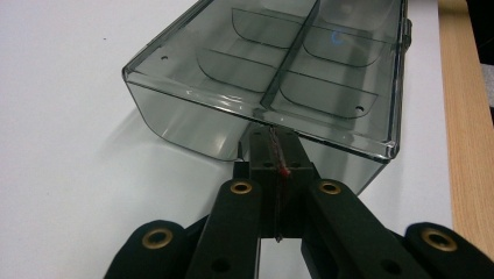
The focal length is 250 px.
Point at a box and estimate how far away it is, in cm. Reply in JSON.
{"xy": [302, 76], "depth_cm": 18.8}
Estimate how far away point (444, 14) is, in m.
0.292
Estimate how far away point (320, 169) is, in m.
0.096
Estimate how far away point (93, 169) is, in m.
0.141
